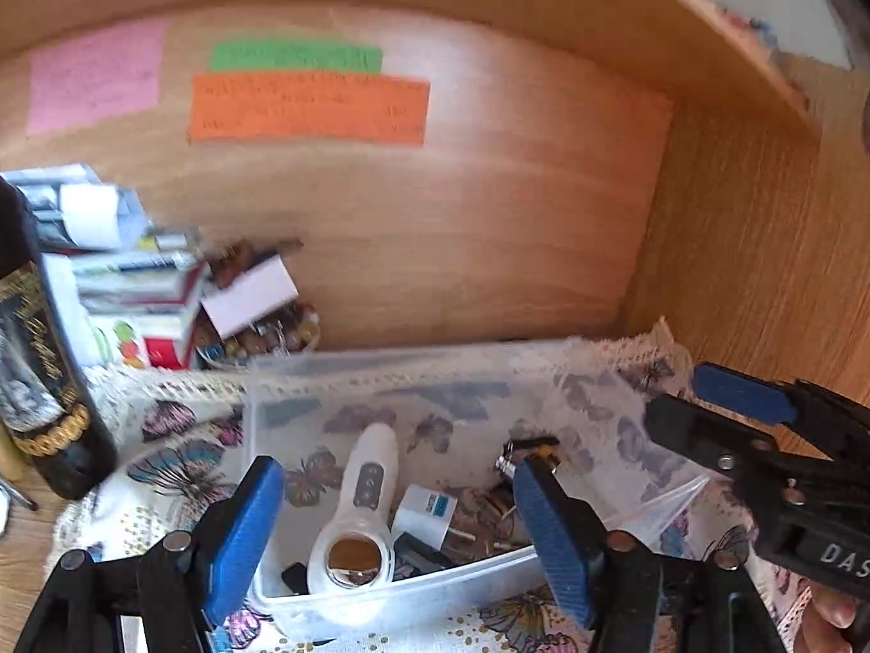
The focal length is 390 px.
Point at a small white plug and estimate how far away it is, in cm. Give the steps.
Pixel: (426, 511)
Edges: (397, 509), (450, 524)
Size in the image = sqrt((450 - 397)^2 + (524 - 509)^2) = 55 px
Real size ≈ 2.9 cm
Distance from the camera = focal length * real size / size in the image = 390 * 2.9 / 55 = 20.6 cm
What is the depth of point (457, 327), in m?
0.441
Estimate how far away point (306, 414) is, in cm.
30.1
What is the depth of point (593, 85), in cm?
30.6
